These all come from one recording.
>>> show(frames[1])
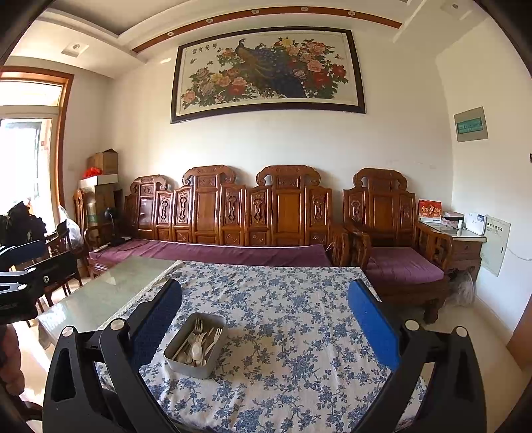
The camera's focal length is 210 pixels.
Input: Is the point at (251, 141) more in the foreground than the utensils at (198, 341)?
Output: no
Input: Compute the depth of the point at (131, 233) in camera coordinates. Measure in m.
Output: approximately 1.87m
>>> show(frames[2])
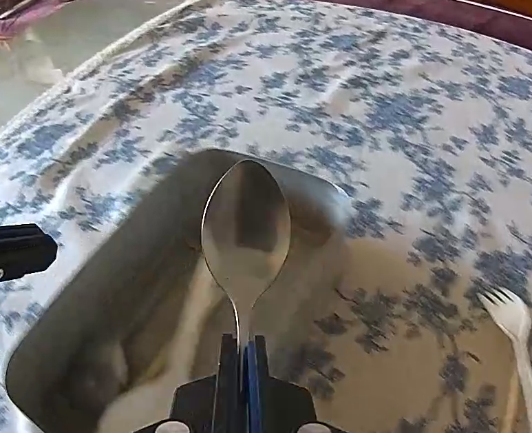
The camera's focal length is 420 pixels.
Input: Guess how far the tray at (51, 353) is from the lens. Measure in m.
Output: approximately 0.21m
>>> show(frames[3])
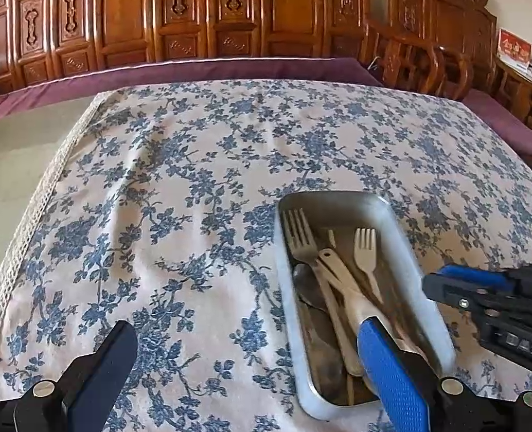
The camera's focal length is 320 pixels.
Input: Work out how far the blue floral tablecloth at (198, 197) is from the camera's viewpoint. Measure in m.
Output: approximately 0.38m
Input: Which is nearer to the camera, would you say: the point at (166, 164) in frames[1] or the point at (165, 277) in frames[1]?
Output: the point at (165, 277) in frames[1]
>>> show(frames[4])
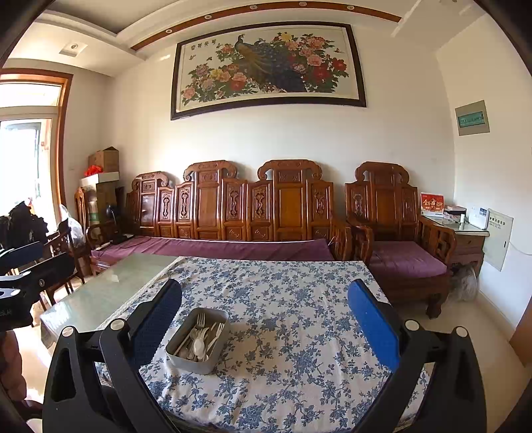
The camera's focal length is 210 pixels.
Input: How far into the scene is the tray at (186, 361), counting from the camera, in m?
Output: approximately 0.37m
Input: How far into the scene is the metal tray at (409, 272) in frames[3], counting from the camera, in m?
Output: approximately 0.27m
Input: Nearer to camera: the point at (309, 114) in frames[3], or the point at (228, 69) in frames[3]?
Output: the point at (309, 114) in frames[3]
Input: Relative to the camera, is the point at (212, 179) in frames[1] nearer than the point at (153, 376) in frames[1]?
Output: no
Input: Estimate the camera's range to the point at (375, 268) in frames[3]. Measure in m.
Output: approximately 0.32m
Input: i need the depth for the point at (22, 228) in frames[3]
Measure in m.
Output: approximately 0.33m
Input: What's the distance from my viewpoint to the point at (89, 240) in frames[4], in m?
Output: approximately 1.41m
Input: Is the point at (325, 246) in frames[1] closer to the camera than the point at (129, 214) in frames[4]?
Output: yes
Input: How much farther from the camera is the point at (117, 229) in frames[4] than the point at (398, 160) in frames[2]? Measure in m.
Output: 1.36m
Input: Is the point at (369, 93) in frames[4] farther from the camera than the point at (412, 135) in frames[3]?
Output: yes
